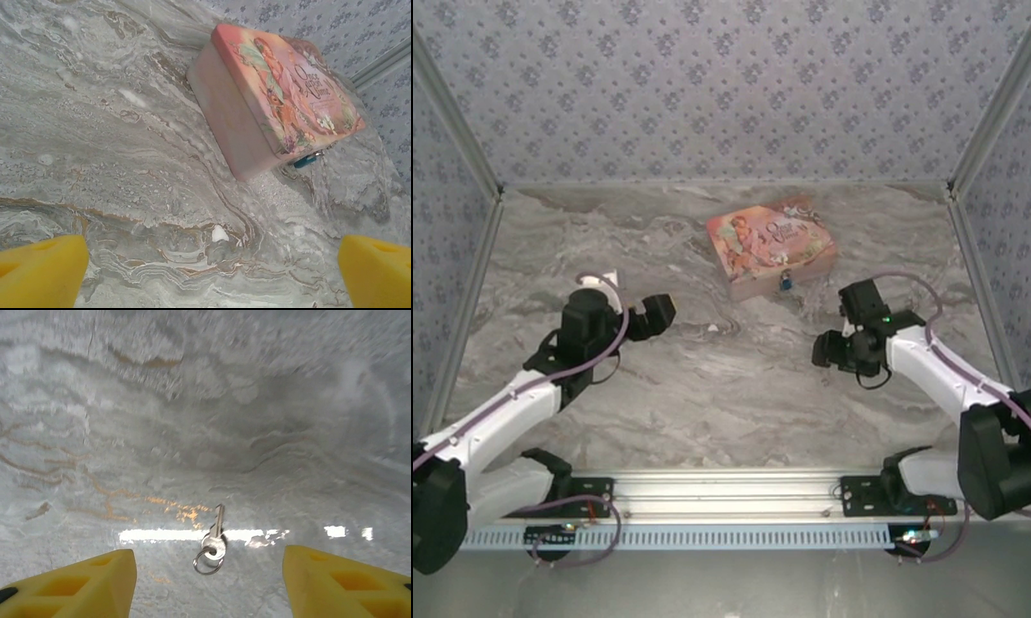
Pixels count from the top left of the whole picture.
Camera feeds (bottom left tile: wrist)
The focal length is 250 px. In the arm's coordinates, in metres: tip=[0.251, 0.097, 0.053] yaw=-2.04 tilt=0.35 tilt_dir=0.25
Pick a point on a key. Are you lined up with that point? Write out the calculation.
Key: at (217, 531)
Spot straight below the gripper: (227, 517)
Error right in the picture ≈ -0.005 m
Error up in the picture ≈ -0.009 m
Picture right, in the arm's axes = (cos(yaw), sin(yaw)) = (cos(-2.04), sin(-2.04)) = (-0.452, -0.892)
Picture up, in the arm's axes = (-sin(yaw), cos(yaw)) = (0.892, -0.452)
Move = error right × picture right + error up × picture up = -0.005 × (-0.452, -0.892) + (-0.009) × (0.892, -0.452) = (-0.006, 0.009) m
Target = tip + move = (0.251, 0.097) + (-0.006, 0.009) = (0.245, 0.106) m
Distance to move = √((-0.006)² + 0.009²) = 0.011 m
Lined up (within 0.02 m)? 0.011 < 0.02, so yes
